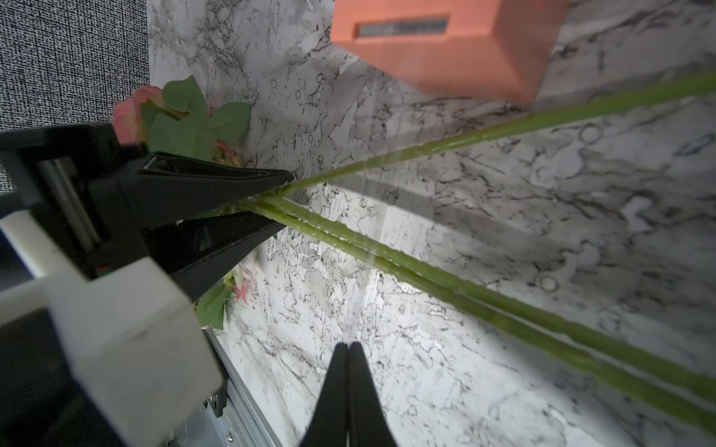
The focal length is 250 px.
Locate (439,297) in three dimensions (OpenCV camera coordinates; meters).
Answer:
(0.038, 0.032, 0.106)

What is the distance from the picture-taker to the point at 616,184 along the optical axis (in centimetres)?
7.7

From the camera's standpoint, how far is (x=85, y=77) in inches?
17.28

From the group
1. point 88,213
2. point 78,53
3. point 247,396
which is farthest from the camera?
point 78,53

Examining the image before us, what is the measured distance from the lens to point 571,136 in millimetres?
83

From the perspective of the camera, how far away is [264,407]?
249 mm

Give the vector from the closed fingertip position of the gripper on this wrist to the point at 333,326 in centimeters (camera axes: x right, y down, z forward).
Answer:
(-1.2, 1.9, 7.6)

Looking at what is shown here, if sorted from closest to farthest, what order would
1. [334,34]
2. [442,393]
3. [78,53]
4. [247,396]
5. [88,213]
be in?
[334,34] < [88,213] < [442,393] < [247,396] < [78,53]

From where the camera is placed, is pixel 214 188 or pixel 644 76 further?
pixel 214 188

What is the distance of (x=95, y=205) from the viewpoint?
0.10m

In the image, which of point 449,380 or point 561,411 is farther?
point 449,380

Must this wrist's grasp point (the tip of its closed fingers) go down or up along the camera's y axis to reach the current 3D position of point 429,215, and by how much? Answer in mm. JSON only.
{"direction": "up", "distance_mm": 52}

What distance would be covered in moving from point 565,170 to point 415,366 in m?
0.11

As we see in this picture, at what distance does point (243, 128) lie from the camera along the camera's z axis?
230mm

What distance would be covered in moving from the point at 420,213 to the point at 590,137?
0.210 feet

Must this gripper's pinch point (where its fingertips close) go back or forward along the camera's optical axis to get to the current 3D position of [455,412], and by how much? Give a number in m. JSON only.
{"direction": "forward", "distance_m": 0.022}

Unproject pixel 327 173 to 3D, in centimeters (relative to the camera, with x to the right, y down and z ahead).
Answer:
(-1.4, -2.6, 16.0)

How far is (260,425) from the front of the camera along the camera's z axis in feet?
0.85

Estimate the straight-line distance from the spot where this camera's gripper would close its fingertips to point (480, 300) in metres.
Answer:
0.06

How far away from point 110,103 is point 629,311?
70.6cm

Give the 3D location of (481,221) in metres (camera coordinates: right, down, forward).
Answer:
(0.055, 0.002, 0.104)

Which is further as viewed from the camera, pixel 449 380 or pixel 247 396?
pixel 247 396

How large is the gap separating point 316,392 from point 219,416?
0.23m

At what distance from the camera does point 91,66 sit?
1.440ft

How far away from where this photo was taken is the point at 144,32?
0.48 m

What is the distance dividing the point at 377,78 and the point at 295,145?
0.255ft

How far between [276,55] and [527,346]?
0.23 metres
